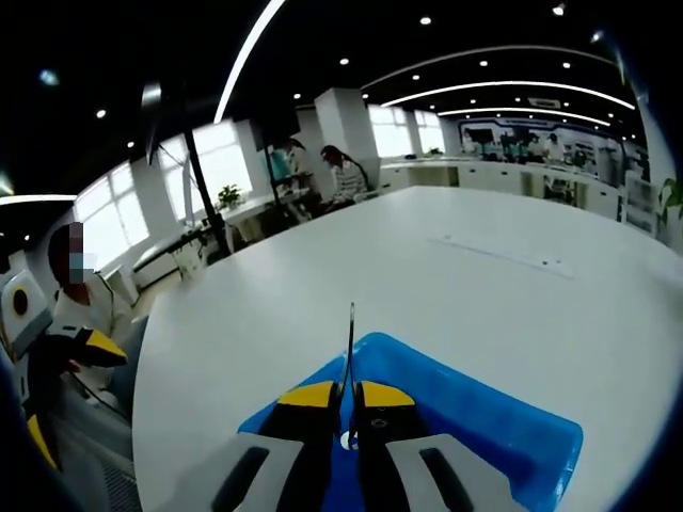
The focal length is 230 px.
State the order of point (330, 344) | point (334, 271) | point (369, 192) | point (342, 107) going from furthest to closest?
point (342, 107), point (369, 192), point (334, 271), point (330, 344)

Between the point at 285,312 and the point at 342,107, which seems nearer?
the point at 285,312

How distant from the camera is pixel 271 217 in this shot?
95.41 inches

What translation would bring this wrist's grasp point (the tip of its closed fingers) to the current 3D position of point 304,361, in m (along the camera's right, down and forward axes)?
(-0.044, 0.027, 0.089)

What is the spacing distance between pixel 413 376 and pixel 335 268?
0.886 feet

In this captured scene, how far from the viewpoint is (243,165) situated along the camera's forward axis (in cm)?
363.8

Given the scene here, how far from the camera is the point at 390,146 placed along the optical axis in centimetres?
483.8

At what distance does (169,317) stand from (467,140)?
6.146m

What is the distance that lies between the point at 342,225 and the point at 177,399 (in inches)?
21.74

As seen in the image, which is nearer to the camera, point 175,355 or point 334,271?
point 175,355

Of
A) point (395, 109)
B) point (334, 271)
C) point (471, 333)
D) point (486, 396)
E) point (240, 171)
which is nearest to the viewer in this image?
point (486, 396)

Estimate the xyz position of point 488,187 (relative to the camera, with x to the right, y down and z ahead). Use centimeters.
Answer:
(158.3, -95.2, 196.9)

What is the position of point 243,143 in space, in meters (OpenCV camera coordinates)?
(-1.940, -2.516, 3.493)

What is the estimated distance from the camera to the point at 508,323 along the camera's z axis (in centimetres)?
18.8

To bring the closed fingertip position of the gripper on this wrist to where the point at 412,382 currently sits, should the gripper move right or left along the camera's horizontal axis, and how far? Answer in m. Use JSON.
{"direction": "right", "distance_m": 0.044}

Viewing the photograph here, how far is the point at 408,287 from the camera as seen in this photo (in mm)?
290

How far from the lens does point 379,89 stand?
3.551 metres

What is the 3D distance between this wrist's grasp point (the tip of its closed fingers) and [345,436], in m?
0.059

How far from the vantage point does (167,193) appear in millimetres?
2905

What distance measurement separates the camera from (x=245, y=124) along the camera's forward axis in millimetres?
3376

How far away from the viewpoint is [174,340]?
279 mm

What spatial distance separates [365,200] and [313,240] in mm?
1627

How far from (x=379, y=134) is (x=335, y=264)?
212.78 inches

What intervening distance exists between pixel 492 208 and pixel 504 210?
3.8cm

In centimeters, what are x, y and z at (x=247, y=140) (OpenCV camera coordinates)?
(-189.1, -259.6, 351.0)

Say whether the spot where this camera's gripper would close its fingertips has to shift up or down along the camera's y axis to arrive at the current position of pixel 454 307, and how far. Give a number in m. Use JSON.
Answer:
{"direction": "up", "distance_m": 0.023}

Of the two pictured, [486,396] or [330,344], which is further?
[330,344]
